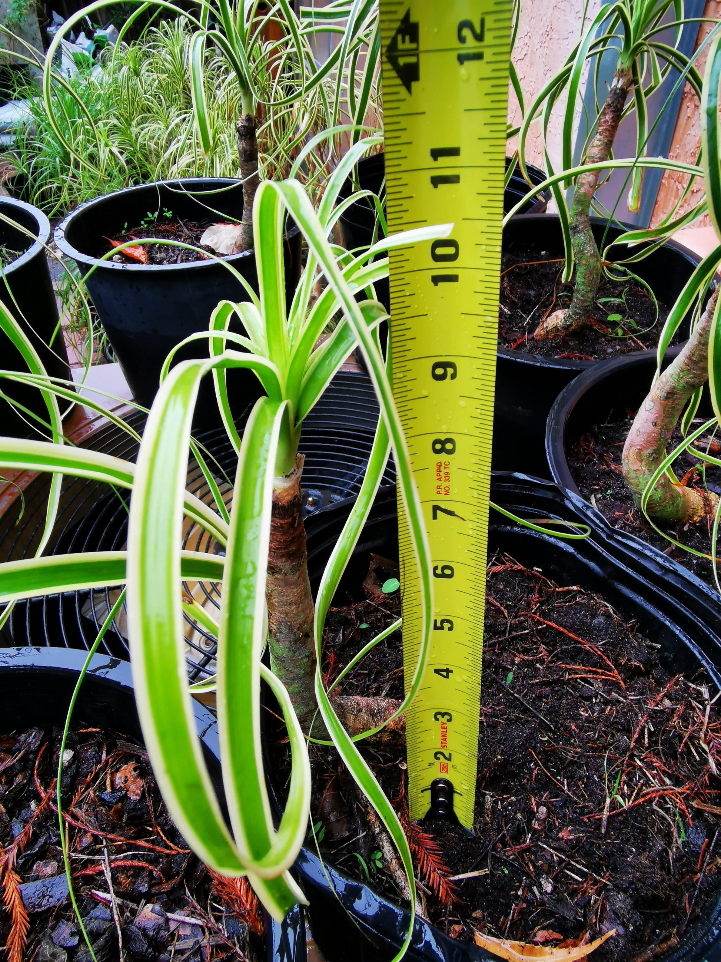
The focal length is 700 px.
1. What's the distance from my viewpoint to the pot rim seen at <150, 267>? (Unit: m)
0.47 m or so.
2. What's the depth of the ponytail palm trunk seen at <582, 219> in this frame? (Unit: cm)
Depth: 48 cm.
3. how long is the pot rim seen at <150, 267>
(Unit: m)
Approximately 0.17 m.
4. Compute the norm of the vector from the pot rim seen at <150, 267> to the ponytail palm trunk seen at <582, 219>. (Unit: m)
About 0.30 m apart.
